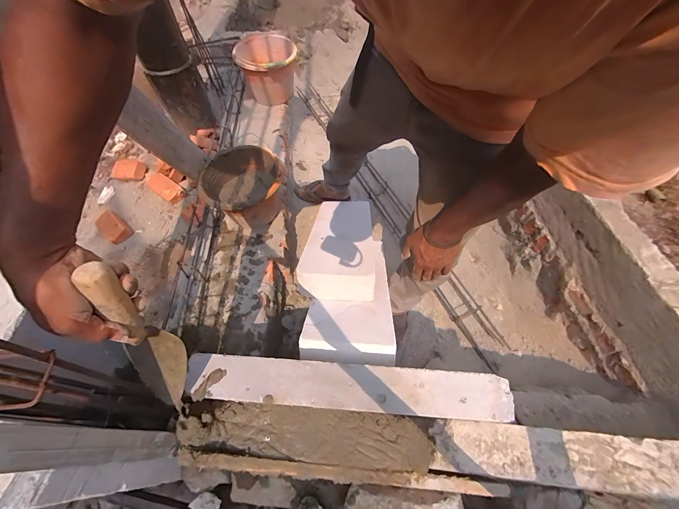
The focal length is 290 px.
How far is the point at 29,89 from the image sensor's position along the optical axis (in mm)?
235

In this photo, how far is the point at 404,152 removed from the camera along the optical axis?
1437mm

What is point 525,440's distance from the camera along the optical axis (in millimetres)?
474

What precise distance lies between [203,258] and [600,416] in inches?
41.86

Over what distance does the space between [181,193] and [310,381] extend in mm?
1003

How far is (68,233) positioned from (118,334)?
0.117 metres

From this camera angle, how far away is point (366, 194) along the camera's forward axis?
128.2 cm

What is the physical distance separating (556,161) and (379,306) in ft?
1.590

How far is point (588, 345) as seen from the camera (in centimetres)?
78.2

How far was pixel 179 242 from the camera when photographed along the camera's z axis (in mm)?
1111

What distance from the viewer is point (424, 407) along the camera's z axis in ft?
1.549

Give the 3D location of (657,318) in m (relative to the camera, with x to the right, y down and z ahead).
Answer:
(0.687, 0.137, 0.615)

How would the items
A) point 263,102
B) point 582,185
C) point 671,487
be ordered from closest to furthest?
point 582,185 < point 671,487 < point 263,102

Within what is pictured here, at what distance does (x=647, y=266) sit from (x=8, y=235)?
3.428ft

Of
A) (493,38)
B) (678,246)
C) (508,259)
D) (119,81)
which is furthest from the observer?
(508,259)

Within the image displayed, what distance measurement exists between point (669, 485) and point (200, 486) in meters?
0.814

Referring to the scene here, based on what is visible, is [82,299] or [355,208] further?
[355,208]

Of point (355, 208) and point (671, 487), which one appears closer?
point (671, 487)

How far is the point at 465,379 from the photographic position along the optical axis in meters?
0.492

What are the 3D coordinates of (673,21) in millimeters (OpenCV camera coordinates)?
(156, -109, 133)

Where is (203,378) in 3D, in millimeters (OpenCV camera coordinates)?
(-244, 222, 509)

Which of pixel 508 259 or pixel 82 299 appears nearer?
pixel 82 299

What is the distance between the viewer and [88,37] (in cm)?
24.7
